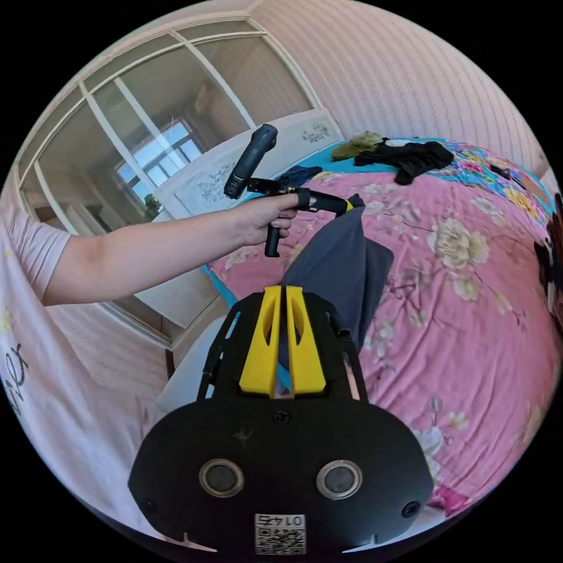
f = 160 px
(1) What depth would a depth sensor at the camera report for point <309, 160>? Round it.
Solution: Close to 120 centimetres.
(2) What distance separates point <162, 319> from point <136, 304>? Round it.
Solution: roughly 41 centimetres
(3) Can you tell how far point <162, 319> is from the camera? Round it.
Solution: 169 centimetres, roughly.
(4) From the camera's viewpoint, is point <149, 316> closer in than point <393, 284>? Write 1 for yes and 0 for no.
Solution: 0
